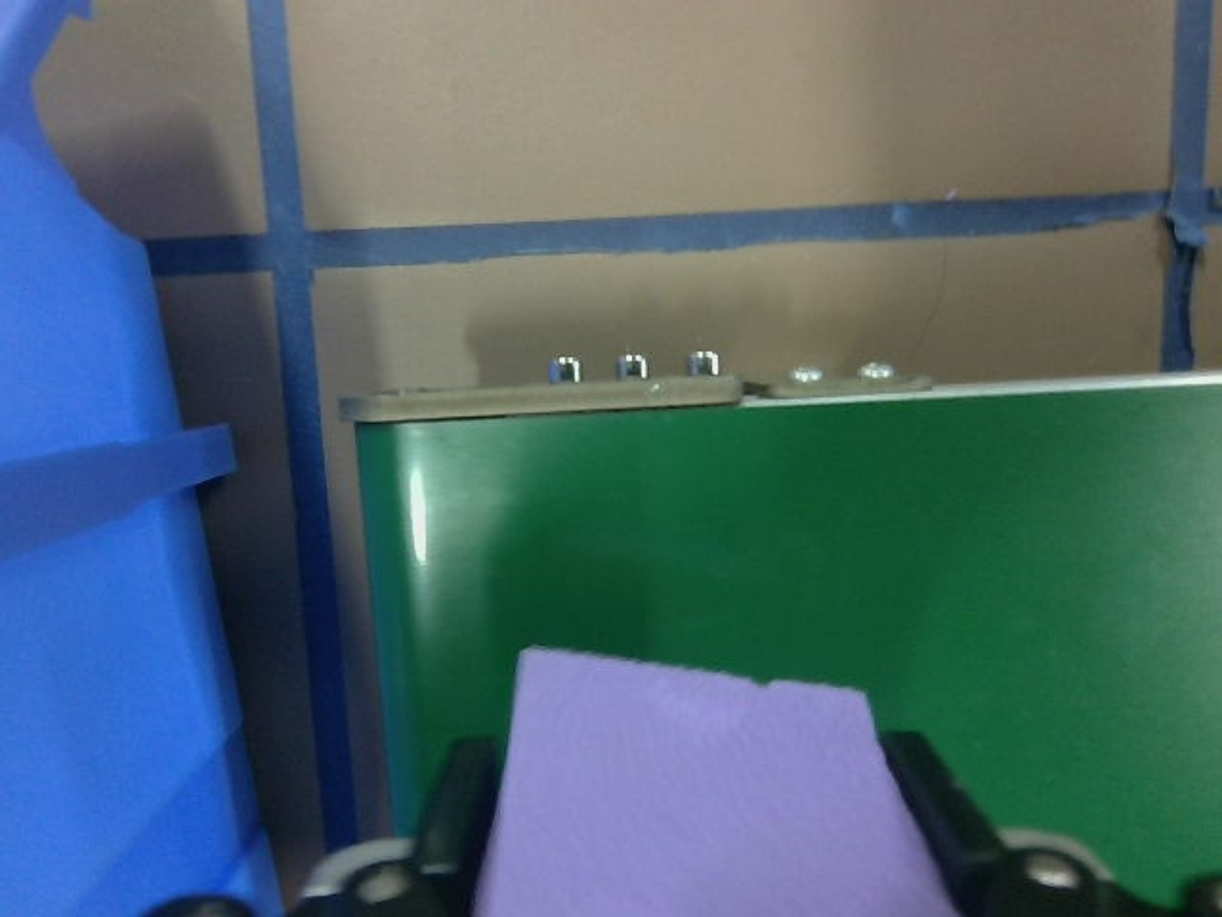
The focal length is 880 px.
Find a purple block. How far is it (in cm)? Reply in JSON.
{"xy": [669, 791], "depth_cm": 12.6}
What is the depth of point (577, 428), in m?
0.18
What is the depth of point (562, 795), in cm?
12.4
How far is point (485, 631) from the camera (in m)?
0.18
